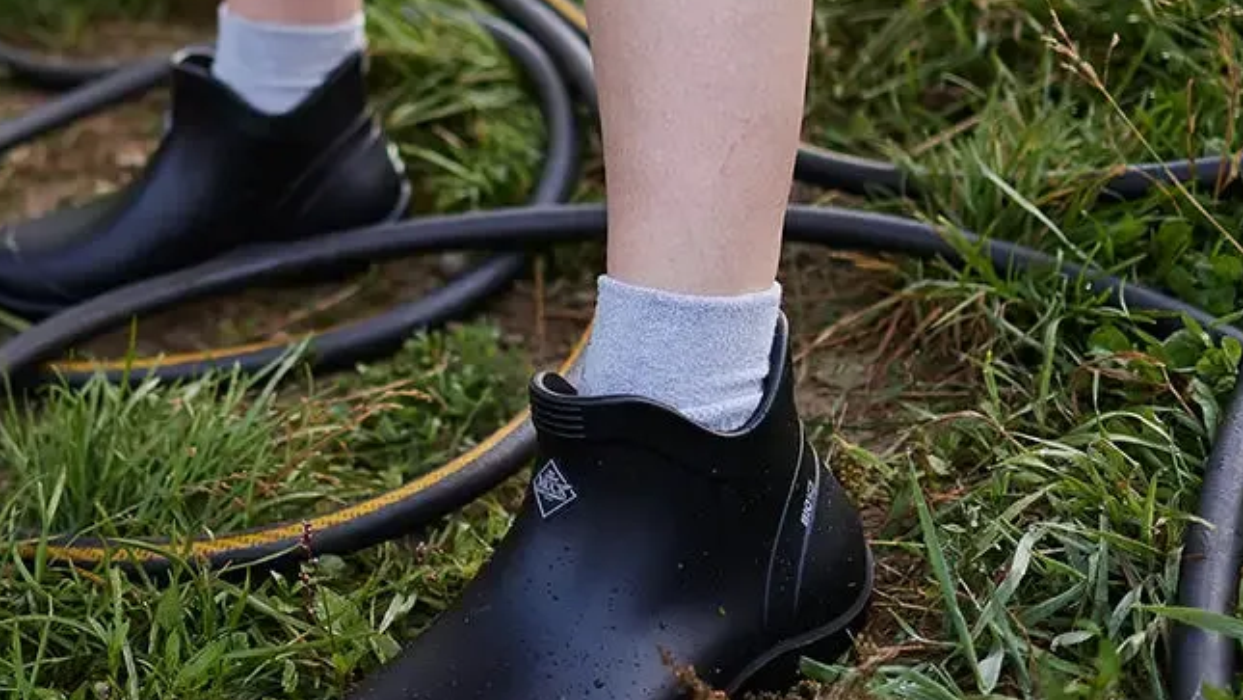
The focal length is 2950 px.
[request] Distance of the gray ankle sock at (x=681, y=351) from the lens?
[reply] The gray ankle sock at (x=681, y=351) sits about 115.5 centimetres away.
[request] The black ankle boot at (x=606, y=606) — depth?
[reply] It's roughly 114.3 centimetres from the lens.
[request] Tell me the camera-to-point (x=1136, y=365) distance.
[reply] Roughly 129.4 centimetres from the viewpoint.
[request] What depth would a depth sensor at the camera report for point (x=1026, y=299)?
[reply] 136.9 centimetres.
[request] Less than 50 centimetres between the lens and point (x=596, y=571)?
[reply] no
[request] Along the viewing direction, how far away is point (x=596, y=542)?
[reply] 115.0 centimetres or so.
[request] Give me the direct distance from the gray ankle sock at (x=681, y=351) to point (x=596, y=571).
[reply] Around 9.2 centimetres, point to point.
